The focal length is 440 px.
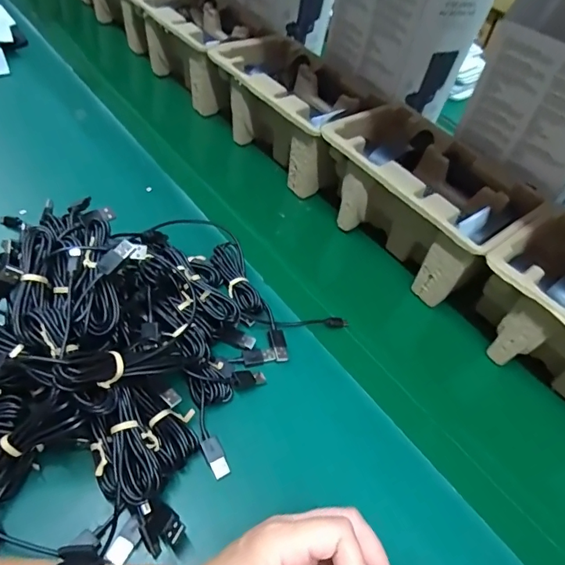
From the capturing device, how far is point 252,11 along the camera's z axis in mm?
695

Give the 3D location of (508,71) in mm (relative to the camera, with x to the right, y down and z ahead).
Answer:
(248, -232, 484)

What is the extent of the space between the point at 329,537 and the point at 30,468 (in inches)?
8.89

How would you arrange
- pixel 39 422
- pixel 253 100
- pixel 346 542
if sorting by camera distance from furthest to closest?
pixel 253 100, pixel 39 422, pixel 346 542

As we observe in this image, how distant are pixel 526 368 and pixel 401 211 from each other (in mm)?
216

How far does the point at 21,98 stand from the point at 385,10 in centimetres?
53.5

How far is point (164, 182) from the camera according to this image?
69.4 cm

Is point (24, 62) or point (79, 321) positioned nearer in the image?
point (79, 321)

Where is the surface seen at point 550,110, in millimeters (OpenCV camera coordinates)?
(287, -184, 471)

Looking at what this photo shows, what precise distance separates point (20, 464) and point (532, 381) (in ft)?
1.58

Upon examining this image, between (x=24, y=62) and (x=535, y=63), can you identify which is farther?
(x=24, y=62)

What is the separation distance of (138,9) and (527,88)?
22.52 inches

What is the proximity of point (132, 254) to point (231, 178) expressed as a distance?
0.38m

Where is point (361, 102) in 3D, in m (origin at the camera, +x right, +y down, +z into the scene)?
(0.102, -0.231, 0.566)

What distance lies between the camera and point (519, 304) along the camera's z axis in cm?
40.4

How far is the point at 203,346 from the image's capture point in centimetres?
36.5

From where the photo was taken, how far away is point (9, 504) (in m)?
0.31

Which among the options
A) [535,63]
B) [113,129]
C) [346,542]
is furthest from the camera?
[113,129]

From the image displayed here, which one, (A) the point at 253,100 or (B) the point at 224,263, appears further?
(A) the point at 253,100

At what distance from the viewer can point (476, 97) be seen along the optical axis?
517mm

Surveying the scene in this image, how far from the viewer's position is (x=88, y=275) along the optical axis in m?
0.34

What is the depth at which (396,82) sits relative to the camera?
57.3cm

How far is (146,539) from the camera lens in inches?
11.70
